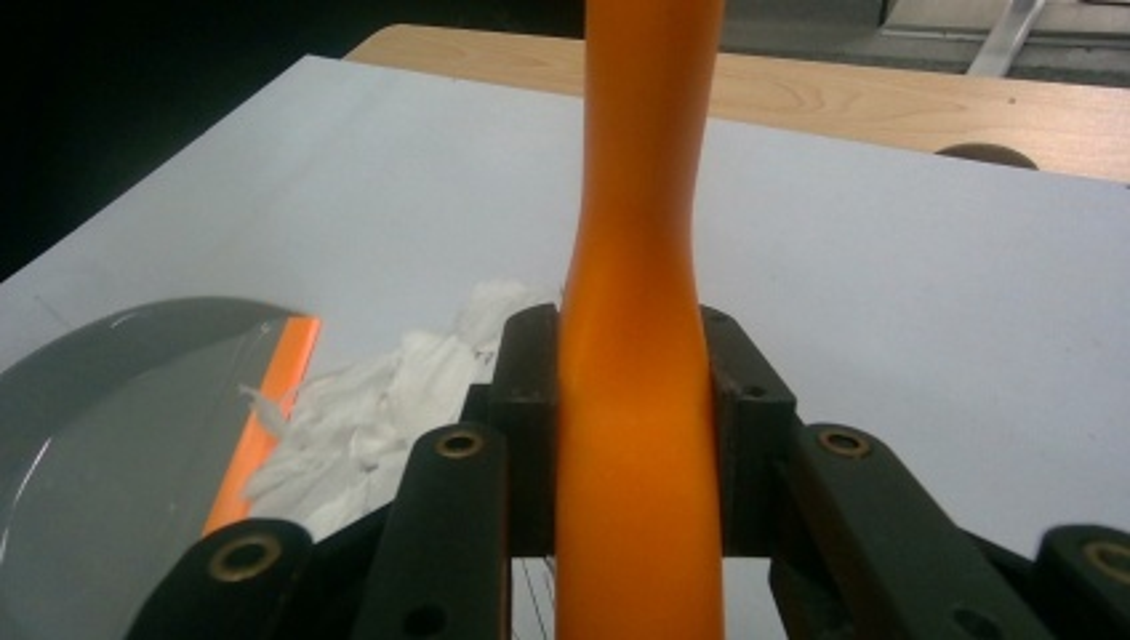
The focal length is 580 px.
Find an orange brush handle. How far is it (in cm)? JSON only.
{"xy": [638, 468], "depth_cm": 7.4}
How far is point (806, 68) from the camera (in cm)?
37.9
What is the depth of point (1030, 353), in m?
0.21
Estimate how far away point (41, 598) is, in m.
0.25
